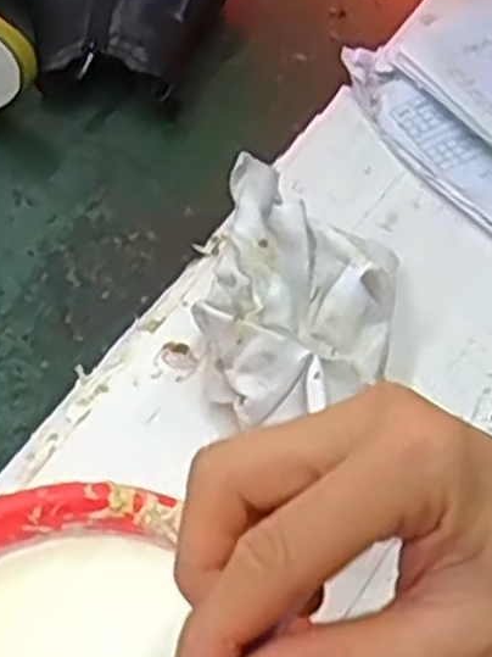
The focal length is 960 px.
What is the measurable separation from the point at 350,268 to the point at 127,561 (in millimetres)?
199

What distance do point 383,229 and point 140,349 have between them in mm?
164

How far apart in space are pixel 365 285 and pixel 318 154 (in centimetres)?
13.5

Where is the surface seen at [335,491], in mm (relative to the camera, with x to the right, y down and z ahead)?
(22, 41, 239)

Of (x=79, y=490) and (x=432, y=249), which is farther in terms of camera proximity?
(x=432, y=249)

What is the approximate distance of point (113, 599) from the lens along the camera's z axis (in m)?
0.389

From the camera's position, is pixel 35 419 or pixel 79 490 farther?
pixel 35 419

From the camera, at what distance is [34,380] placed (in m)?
0.546

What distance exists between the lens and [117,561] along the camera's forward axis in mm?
395

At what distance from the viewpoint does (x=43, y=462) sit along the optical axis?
476 mm

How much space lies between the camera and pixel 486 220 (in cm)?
56.9

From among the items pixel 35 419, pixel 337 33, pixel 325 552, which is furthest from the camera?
pixel 337 33

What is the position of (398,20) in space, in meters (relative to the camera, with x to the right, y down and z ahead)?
(0.117, -0.236, 0.748)

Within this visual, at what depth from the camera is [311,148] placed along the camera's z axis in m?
0.609

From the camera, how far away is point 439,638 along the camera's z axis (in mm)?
240

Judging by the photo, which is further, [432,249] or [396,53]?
[396,53]

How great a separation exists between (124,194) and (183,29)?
5.52 inches

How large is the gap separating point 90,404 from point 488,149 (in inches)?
11.39

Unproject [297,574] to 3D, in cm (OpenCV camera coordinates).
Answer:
(1.3, 6.1, 23.5)

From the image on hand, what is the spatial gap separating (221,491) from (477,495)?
65 mm

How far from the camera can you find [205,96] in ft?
2.247

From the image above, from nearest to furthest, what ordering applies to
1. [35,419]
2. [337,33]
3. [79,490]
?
[79,490] < [35,419] < [337,33]

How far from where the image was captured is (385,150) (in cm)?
60.5
